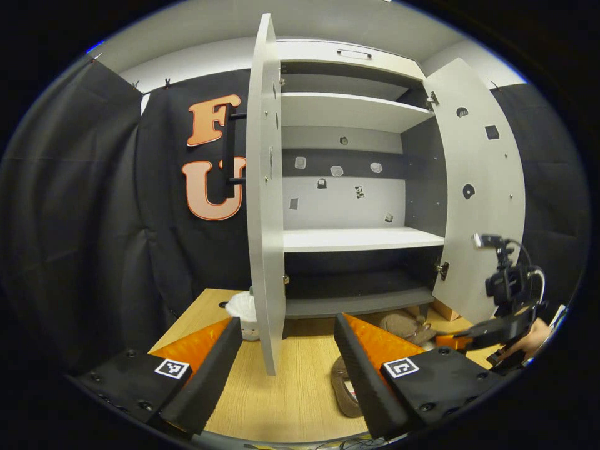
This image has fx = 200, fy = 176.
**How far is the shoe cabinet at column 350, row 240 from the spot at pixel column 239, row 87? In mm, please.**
About 1152 mm, straight-line.

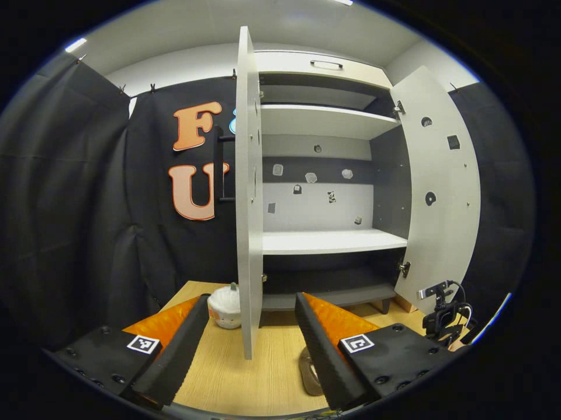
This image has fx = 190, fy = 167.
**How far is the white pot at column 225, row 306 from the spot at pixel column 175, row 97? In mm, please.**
About 1420 mm, straight-line.

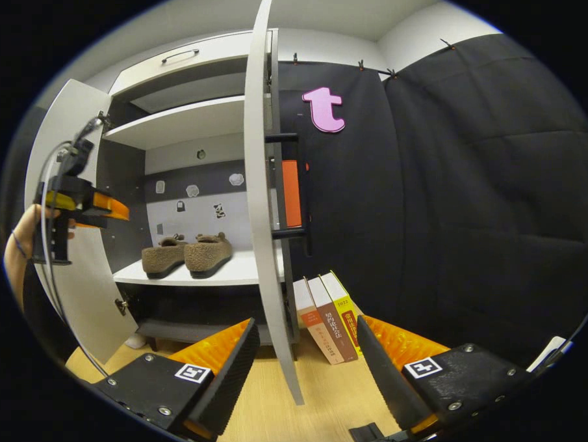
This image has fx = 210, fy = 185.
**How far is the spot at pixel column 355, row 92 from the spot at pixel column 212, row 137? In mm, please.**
About 752 mm, straight-line.

